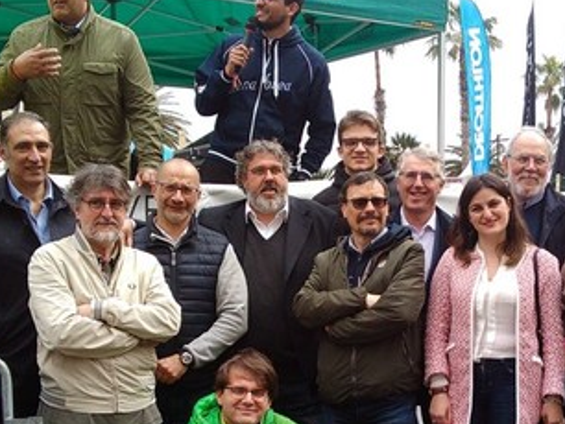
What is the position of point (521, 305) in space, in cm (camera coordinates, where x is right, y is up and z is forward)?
(94, -36, 405)

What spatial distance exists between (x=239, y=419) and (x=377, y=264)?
0.85 metres

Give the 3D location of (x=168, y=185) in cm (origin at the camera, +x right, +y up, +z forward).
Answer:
(-44, 10, 414)

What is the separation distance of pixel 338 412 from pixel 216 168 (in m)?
1.92

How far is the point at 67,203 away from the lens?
424 centimetres

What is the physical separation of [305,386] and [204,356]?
51 centimetres

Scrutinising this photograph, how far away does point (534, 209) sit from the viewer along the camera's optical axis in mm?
4633

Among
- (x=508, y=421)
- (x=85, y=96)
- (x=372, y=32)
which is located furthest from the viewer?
(x=372, y=32)

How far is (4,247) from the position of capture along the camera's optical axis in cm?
408

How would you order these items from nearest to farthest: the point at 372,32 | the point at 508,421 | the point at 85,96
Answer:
the point at 508,421
the point at 85,96
the point at 372,32

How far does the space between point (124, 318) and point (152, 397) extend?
373 millimetres

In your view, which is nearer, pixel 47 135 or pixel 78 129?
pixel 47 135

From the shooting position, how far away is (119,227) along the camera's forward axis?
3884 mm

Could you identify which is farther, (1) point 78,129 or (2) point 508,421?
(1) point 78,129

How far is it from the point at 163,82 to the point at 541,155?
7.50m

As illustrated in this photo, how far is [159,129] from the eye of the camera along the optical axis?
5185 mm

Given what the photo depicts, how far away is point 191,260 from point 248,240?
0.31m

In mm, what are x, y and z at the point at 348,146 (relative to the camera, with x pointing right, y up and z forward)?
(284, 279, 4542)

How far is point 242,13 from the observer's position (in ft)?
32.2

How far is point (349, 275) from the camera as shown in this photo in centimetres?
413

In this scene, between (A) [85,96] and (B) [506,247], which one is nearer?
(B) [506,247]

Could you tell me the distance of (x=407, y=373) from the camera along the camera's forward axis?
4.06 meters

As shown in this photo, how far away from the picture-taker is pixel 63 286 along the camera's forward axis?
3759mm
